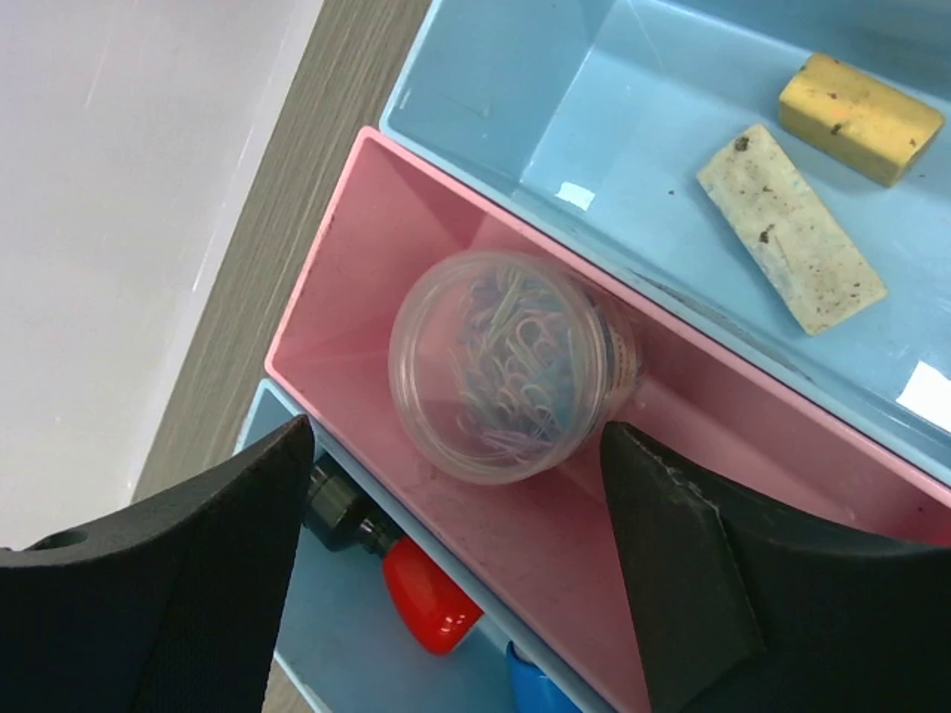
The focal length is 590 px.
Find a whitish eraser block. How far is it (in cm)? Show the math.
Location: (788, 226)
Edge pixels: (723, 146), (851, 316)
Apparent size = √((851 − 723)² + (316 − 146)²) = 213 px
Physical size ≈ 5.4 cm
Distance = focal length × physical size ÷ apparent size = 590 × 5.4 ÷ 213 = 15.0 cm
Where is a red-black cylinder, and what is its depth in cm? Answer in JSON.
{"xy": [394, 572], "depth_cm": 19.9}
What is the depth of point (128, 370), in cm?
30.0
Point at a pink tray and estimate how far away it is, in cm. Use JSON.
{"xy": [699, 446], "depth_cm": 17.3}
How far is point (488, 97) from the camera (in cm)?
16.7
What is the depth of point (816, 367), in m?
0.16
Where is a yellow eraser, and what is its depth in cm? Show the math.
Location: (861, 115)
Edge pixels: (790, 81), (919, 153)
Apparent size = √((919 − 790)² + (153 − 81)²) = 148 px
Physical size ≈ 3.2 cm
Distance = focal length × physical size ÷ apparent size = 590 × 3.2 ÷ 148 = 12.8 cm
